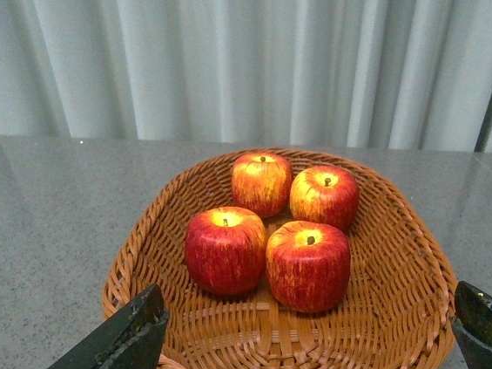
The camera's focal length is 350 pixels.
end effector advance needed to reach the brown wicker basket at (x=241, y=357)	3.3 inches.
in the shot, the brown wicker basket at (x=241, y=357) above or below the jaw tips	Below.
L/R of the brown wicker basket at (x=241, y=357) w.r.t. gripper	Left.
